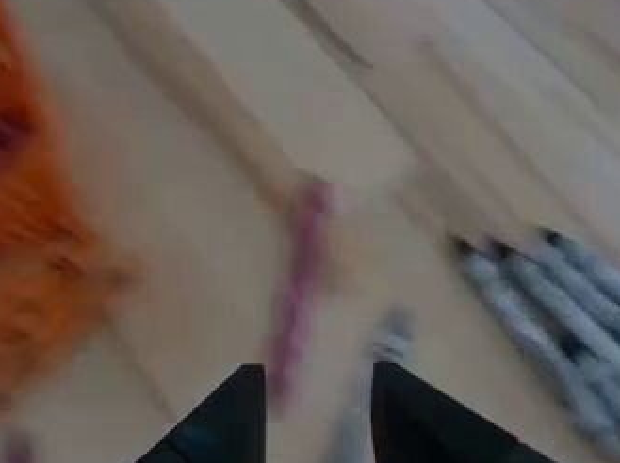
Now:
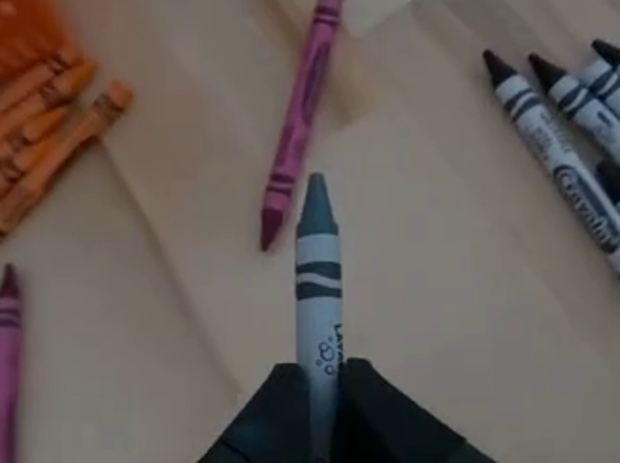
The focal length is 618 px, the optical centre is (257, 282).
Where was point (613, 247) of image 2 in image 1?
[575, 408]
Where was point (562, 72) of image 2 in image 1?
[519, 254]
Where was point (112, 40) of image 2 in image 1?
[115, 213]
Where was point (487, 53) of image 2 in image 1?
[453, 234]
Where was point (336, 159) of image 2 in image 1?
[325, 326]
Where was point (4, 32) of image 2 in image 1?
[19, 212]
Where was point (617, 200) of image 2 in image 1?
[575, 367]
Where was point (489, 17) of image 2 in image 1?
[452, 204]
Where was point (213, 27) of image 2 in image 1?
[211, 205]
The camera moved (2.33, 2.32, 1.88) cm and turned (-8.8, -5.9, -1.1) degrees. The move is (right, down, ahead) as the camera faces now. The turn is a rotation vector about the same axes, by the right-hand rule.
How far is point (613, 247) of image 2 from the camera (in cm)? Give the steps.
Same point in image 1: (575, 408)
Lens distortion: small
Without the rotation = (575, 408) rotated by (8.8, 5.9, 1.1) degrees = (651, 323)
Shift in y = 323 - 247 = 76 px
Pixels from centre = 323 - 282 = 41 px
Depth = (focal length * move down - pixels from centre * move ahead) / shift = (618 * 2.32 - 41 * 1.88) / 76 = (1433.76 - 77.08) / 76 = 1356.68 / 76 = 17.9 cm
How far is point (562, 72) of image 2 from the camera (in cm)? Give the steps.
Same point in image 1: (519, 254)
Lens distortion: small
Without the rotation = (519, 254) rotated by (8.8, 5.9, 1.1) degrees = (605, 159)
Shift in y = 159 - 72 = 87 px
Pixels from centre = 159 - 282 = -123 px
Depth = (focal length * move down - pixels from centre * move ahead) / shift = (618 * 2.32 - (-123) * 1.88) / 87 = (1433.76 - (-231.24)) / 87 = 1665 / 87 = 19.1 cm
